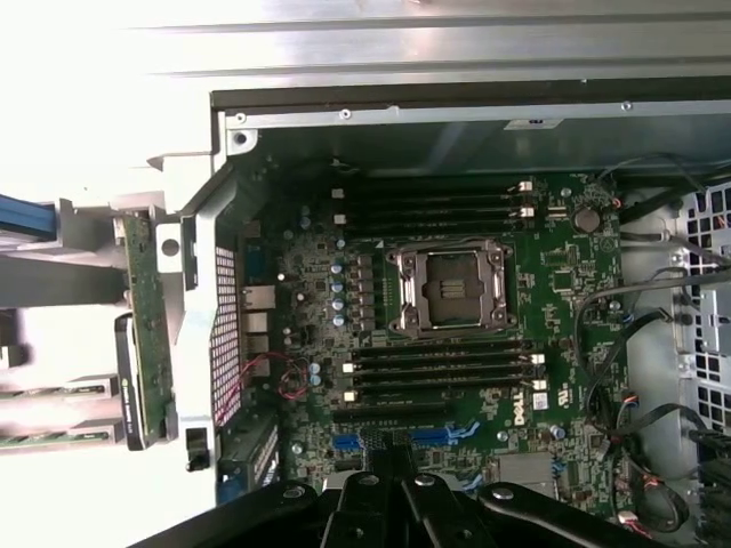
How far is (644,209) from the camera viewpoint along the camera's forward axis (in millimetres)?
378

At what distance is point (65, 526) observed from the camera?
1.202ft

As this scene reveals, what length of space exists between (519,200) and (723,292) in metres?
0.147

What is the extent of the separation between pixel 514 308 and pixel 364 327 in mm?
122

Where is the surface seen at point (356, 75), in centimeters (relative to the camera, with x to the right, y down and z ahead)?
(-0.7, -17.5, 38.5)

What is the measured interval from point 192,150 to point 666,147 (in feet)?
1.004

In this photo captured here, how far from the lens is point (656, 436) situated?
0.375 m

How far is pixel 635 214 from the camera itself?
1.238 feet

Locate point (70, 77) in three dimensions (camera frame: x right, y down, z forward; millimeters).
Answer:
(-252, -173, 380)

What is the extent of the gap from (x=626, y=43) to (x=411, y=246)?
0.868 ft

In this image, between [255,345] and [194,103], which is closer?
[194,103]

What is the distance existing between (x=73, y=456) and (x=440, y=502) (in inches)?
15.18

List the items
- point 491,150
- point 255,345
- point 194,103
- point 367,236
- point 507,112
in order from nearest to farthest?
point 194,103
point 507,112
point 491,150
point 255,345
point 367,236

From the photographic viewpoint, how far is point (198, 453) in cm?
20.7

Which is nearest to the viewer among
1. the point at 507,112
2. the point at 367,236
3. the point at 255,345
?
the point at 507,112

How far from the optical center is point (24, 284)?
0.257 metres

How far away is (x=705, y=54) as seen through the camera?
0.389m

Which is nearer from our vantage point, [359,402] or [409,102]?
[409,102]

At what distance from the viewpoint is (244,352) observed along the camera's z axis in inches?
13.04

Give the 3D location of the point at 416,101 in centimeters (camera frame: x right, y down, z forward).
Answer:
(2.5, -8.7, 21.8)

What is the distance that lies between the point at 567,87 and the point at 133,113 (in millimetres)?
341

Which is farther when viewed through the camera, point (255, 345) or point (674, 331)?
point (674, 331)

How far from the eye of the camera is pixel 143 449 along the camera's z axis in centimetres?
29.9
